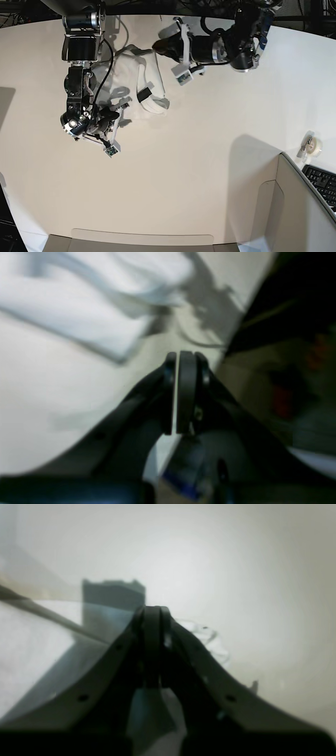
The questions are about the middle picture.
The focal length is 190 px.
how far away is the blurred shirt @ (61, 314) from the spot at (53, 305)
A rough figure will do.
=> 1 cm.
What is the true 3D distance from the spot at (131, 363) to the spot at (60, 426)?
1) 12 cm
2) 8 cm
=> 2
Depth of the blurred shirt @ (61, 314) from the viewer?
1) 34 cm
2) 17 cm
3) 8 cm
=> 2
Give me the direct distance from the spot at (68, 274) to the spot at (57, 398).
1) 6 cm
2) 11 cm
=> 2
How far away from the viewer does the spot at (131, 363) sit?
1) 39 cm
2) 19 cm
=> 2
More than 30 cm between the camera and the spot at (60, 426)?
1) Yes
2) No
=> 2
